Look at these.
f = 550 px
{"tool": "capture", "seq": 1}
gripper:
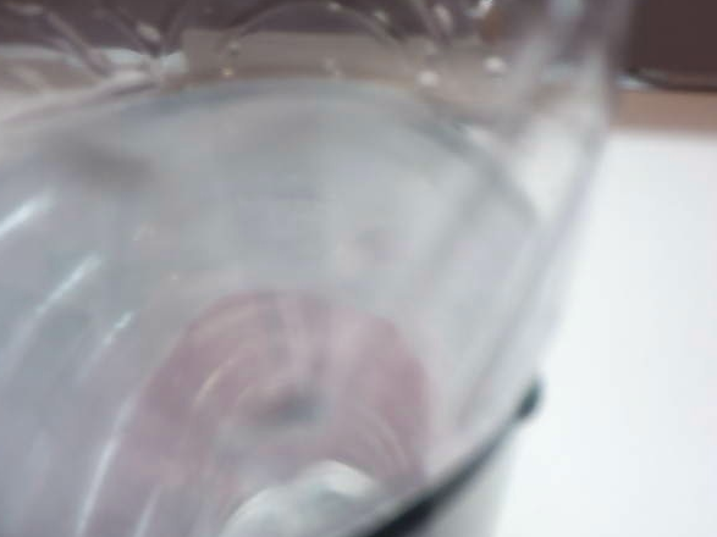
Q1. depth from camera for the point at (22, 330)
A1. About 32.1 centimetres.

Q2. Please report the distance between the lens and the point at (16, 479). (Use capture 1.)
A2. About 24.8 centimetres.

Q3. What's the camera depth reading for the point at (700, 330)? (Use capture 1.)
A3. 27.1 centimetres or so.

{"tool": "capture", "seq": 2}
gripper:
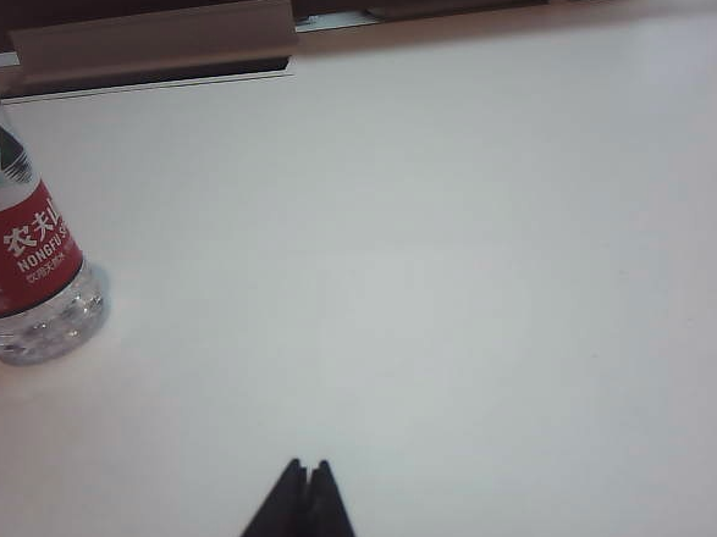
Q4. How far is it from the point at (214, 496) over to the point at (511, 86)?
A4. Just about 42.8 centimetres.

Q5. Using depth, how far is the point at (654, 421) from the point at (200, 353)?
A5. Somewhere around 21.1 centimetres.

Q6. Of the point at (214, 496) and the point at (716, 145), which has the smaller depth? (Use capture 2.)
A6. The point at (214, 496).

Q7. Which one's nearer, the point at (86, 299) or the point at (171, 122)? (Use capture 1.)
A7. The point at (86, 299) is nearer the lens.

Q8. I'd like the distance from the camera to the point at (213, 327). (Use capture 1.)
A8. 32.9 centimetres.

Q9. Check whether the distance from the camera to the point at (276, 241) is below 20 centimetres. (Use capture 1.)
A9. Nope

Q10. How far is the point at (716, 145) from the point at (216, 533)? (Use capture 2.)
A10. Around 38.9 centimetres, point to point.

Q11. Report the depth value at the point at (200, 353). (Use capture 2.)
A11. About 28.9 centimetres.

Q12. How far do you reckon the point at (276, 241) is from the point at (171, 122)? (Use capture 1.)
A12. About 22.4 centimetres, straight-line.

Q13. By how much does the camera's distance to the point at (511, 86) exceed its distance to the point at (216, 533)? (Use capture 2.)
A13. by 29.3 centimetres

